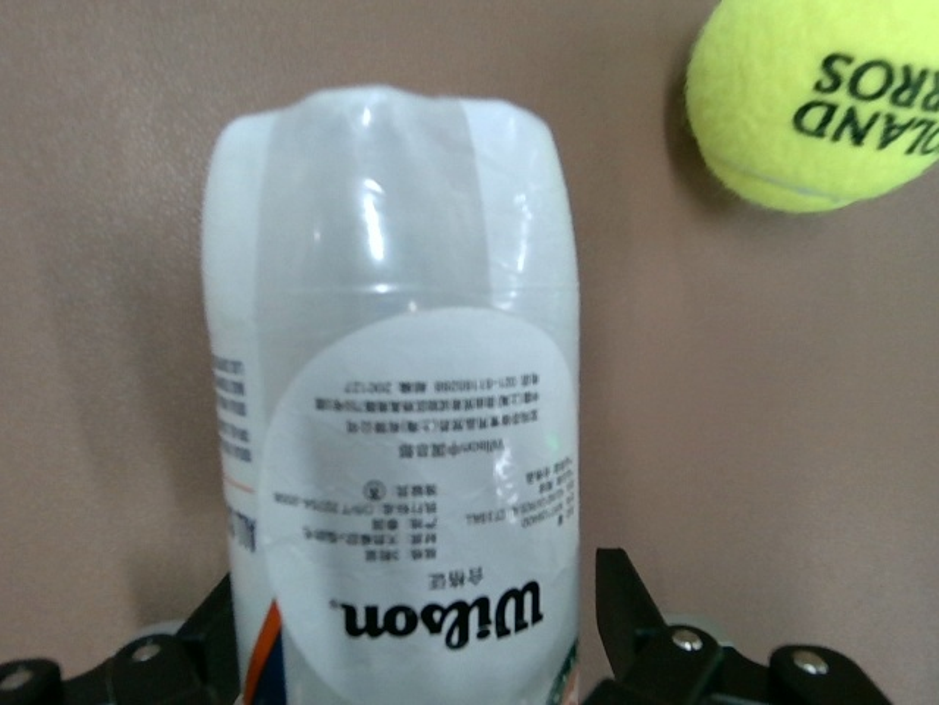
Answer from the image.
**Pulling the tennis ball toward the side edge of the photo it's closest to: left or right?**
right

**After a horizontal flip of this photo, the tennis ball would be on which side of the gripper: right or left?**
left

